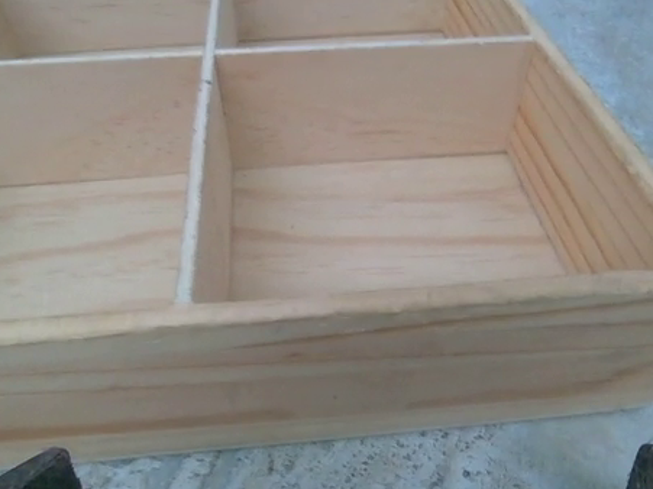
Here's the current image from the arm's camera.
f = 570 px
Q1. Is point (594, 349) or is point (420, 29) the farther one from the camera?
A1. point (420, 29)

Q2. Quick one: depth of point (556, 339), in inches?
A2. 4.6 in

Q3. Determine the distance from point (652, 415) to point (420, 29). Report lengths in inches.
A3. 8.4 in

Q4. Need to know the nearer one: point (578, 282) or point (210, 259).
A4. point (578, 282)

